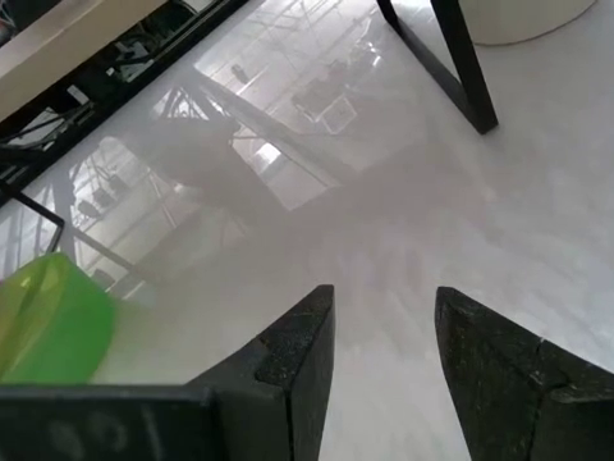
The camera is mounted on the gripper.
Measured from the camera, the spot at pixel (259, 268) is 27.4cm away.
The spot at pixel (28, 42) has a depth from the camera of 20.7cm.
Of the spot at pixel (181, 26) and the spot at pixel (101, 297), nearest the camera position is the spot at pixel (101, 297).
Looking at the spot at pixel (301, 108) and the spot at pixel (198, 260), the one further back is the spot at pixel (301, 108).
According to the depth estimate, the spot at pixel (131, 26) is 17.7cm from the camera.
